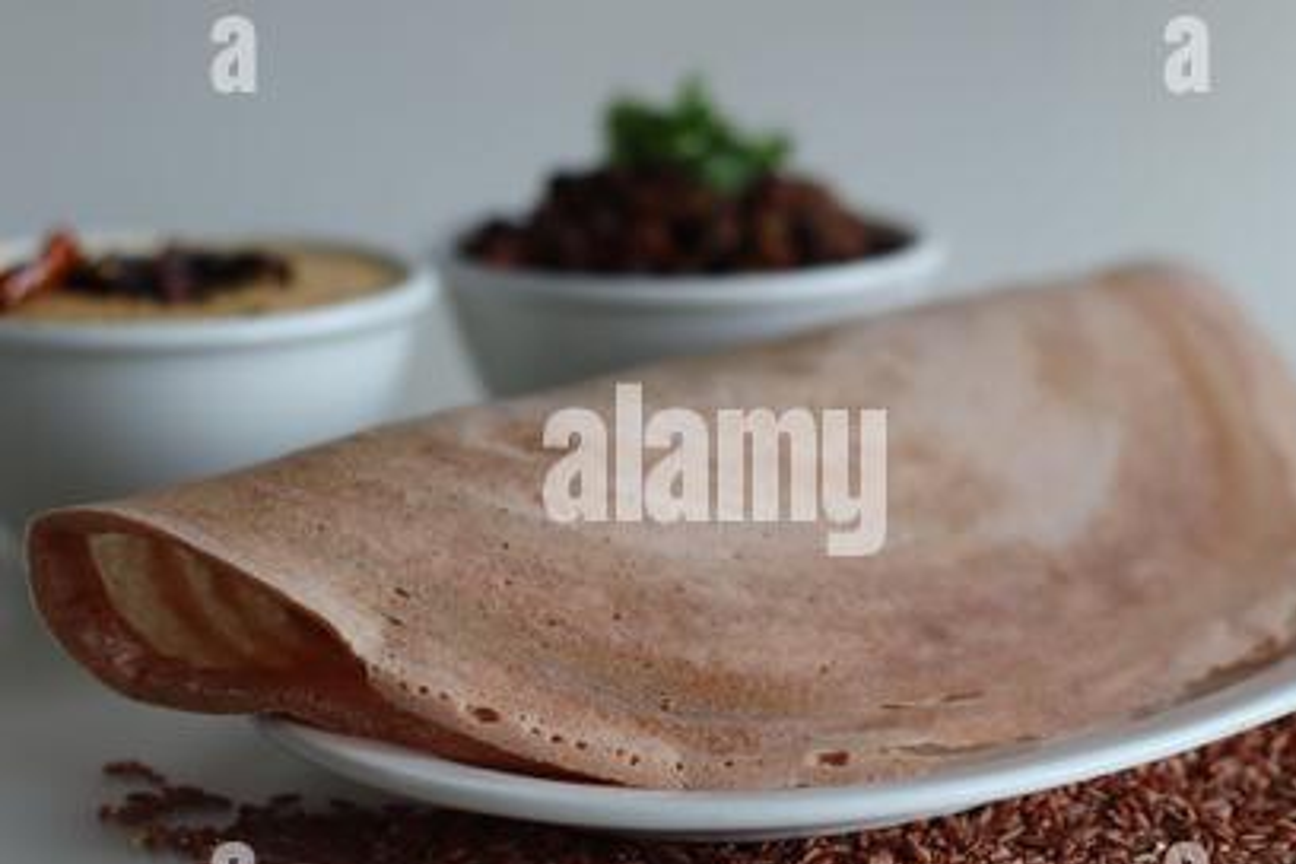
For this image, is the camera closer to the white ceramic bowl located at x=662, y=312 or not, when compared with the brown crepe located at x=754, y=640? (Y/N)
N
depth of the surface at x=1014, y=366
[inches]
~25 inches
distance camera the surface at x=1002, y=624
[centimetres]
~56 centimetres
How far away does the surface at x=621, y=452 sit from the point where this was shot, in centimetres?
~54 centimetres
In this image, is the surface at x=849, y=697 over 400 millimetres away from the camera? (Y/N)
Y
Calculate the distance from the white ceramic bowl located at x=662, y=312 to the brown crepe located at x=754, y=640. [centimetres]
~16 centimetres
